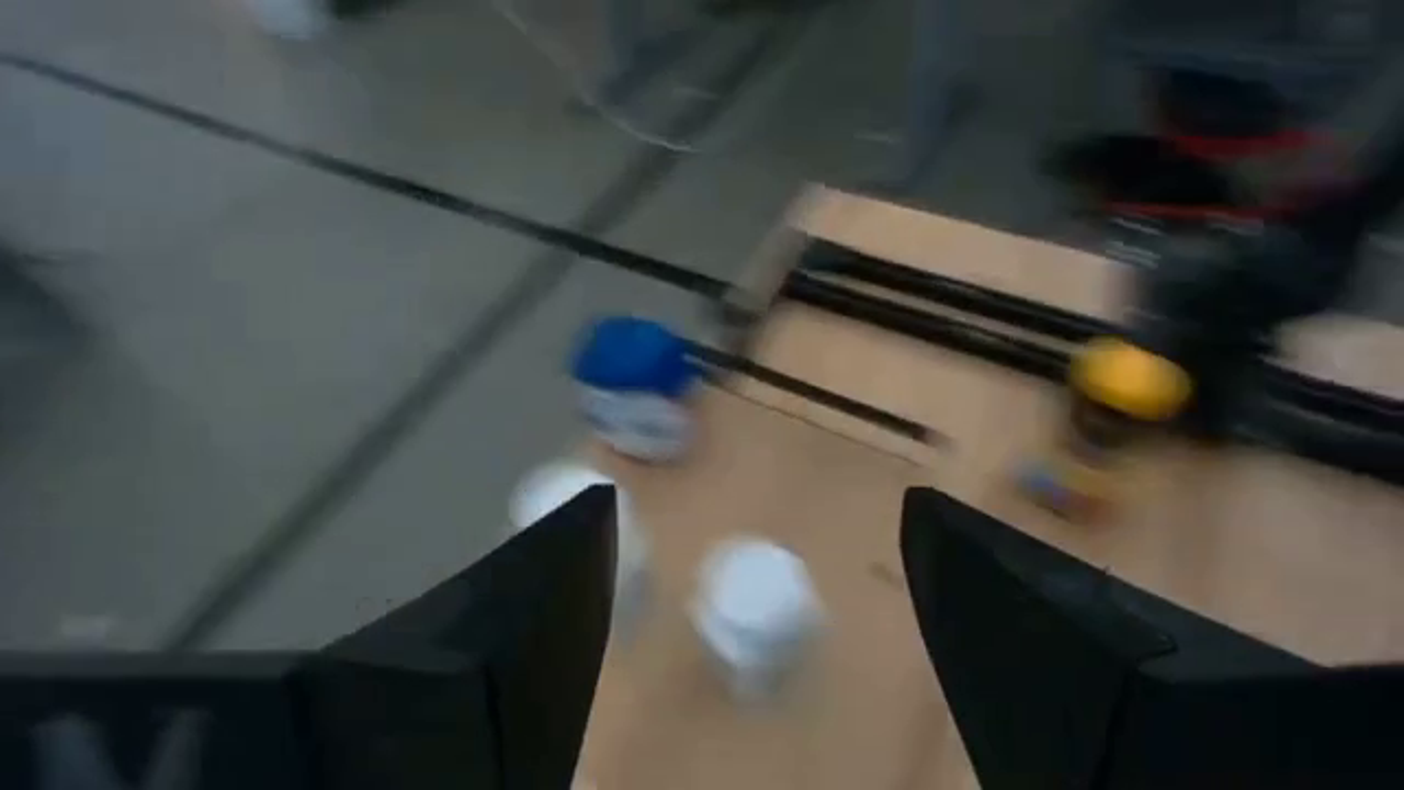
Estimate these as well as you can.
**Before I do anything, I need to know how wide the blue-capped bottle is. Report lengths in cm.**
5.9

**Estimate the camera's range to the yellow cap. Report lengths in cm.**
46.1

